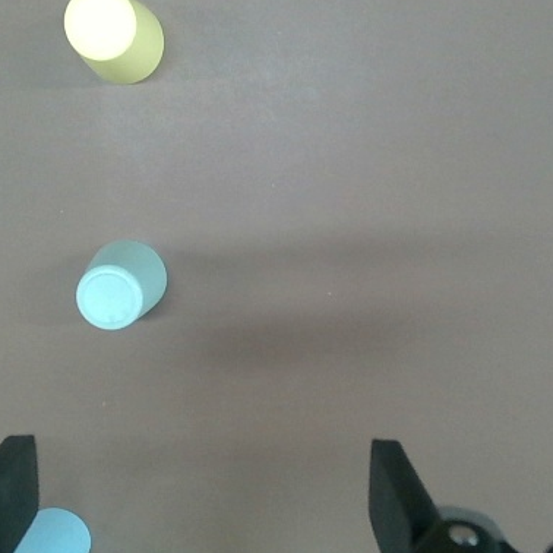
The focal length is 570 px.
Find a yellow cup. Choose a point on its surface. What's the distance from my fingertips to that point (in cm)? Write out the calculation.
Where the fingertips would meet: pixel (209, 452), depth ≈ 16.4 cm
Yellow cup: pixel (117, 35), depth ≈ 43.9 cm
Ahead = object depth - fingertip depth = 43.9 - 16.4 = 27.5 cm
Right of the fingertips ≈ -8.9 cm
Down from the fingertips ≈ -22.4 cm
Straight-line distance = sqrt(ahead^2 + right^2 + down^2) = sqrt(27.5^2 + (-8.9)^2 + (-22.4)^2) = 36.6 cm
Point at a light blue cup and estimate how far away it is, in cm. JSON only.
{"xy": [123, 281], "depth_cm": 47.3}
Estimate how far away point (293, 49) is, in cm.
51.9
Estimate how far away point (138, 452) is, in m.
0.590
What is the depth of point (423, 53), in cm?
51.7
